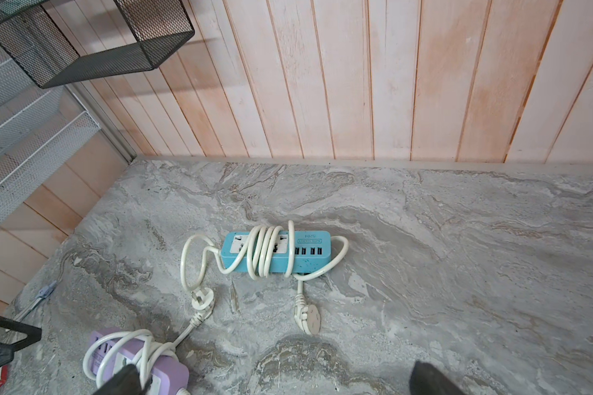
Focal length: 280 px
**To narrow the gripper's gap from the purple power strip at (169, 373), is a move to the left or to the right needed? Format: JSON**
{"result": "left"}

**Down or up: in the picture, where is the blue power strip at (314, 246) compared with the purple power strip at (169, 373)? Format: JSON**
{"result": "up"}

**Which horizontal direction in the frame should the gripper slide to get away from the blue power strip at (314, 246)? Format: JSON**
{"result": "left"}

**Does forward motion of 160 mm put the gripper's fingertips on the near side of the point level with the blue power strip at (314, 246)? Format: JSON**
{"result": true}

